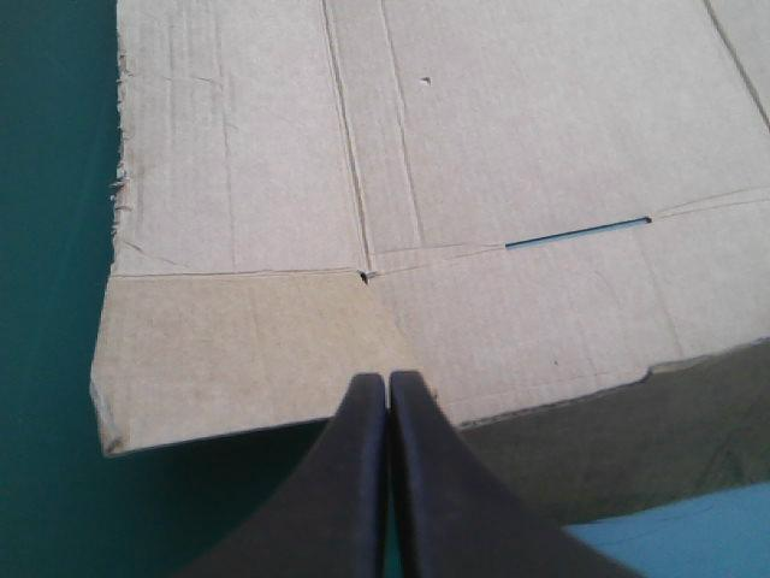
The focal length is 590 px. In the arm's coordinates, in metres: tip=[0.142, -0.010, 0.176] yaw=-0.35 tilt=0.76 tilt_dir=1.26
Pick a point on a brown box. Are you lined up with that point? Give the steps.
Brown box: at (507, 134)
Going straight down, the gripper lands at: (399, 458)
Gap right in the image ≈ 0.053 m
Gap up in the image ≈ 0.137 m
Image right, in the arm's axes = (cos(yaw), sin(yaw)) = (cos(-0.35), sin(-0.35)) = (0.939, -0.343)
Image up, in the arm's axes = (-sin(yaw), cos(yaw)) = (0.343, 0.939)
Move = gap right * image right + gap up * image up = 0.053 * (0.939, -0.343) + 0.137 * (0.343, 0.939) = (0.097, 0.110) m
Target = tip + move = (0.142, -0.010) + (0.097, 0.110) = (0.239, 0.100) m
Distance to move = sqrt(0.097^2 + 0.110^2) = 0.147 m
Lined up (within 0.02 m)? 0.147 >= 0.02, so no
